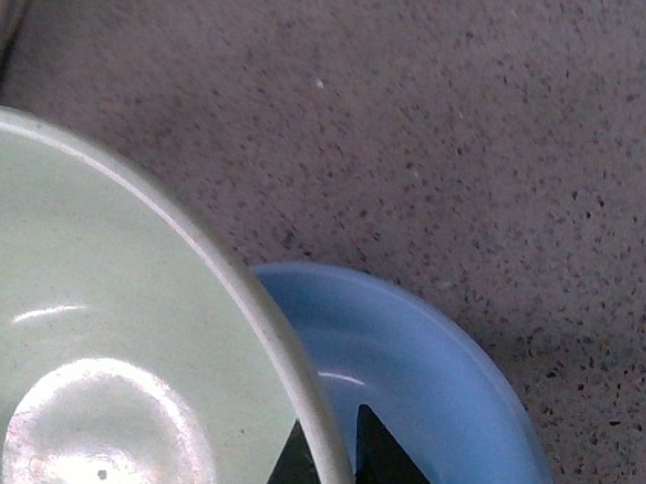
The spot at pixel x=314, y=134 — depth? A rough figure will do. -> Approximately 0.24 meters.
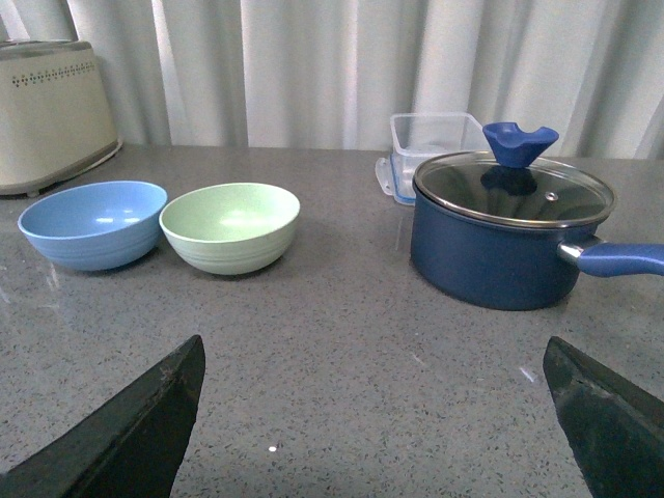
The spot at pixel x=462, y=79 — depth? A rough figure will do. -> Approximately 0.68 meters.
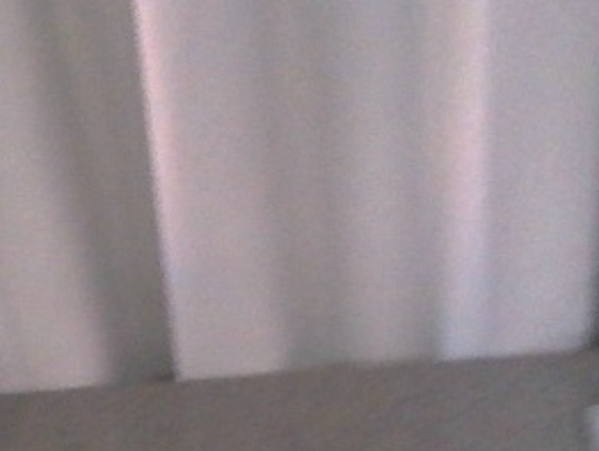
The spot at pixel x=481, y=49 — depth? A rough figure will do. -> Approximately 0.53 meters.
